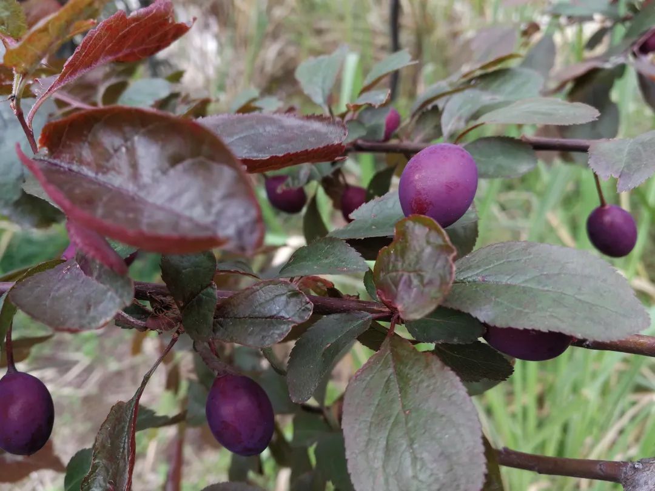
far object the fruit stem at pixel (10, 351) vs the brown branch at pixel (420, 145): the brown branch
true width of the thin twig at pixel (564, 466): 6 mm
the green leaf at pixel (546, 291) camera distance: 181 mm
